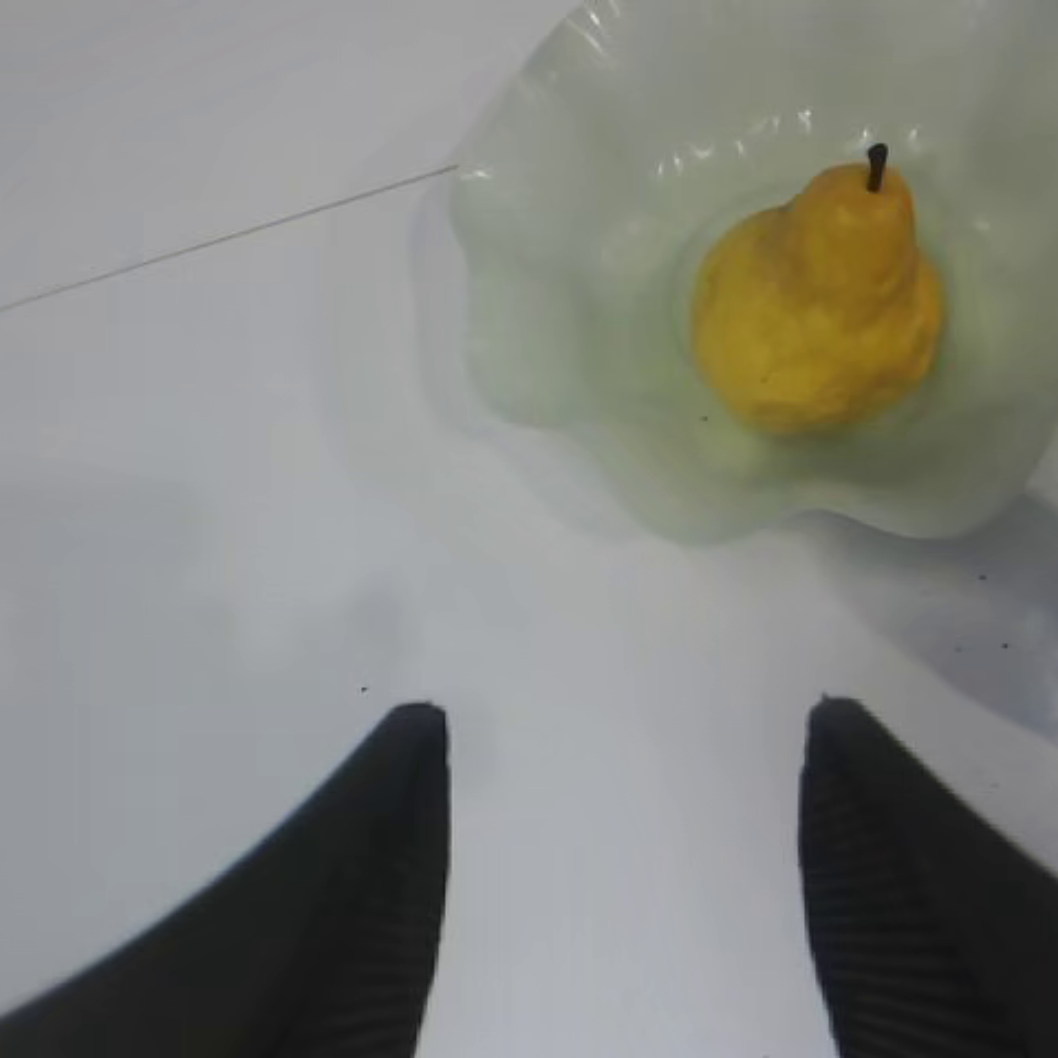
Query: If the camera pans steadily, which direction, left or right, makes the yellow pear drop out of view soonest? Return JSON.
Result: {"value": "left"}
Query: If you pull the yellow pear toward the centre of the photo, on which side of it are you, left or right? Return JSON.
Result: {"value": "left"}
